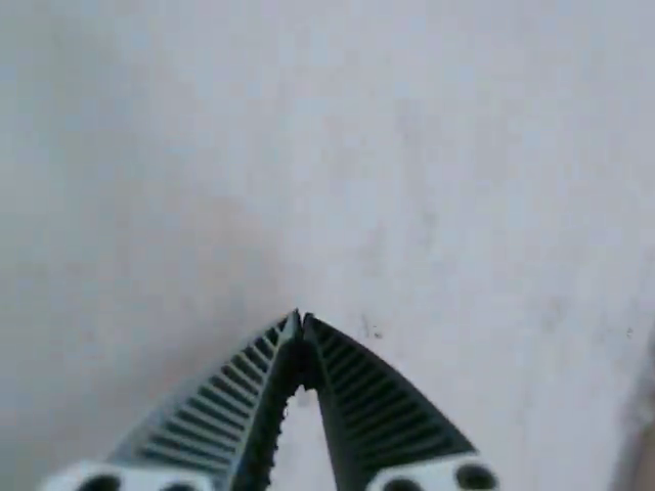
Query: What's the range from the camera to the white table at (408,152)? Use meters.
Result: It's about 0.159 m away.
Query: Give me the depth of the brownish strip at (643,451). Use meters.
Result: I'd say 0.145 m.
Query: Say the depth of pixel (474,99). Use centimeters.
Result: Estimated at 16.5 cm.
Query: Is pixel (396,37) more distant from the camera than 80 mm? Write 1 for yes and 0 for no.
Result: 1
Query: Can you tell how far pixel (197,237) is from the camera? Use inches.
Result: Pixel (197,237) sits about 5.9 in away.
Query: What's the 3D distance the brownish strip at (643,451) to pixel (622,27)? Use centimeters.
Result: Approximately 15.2 cm.
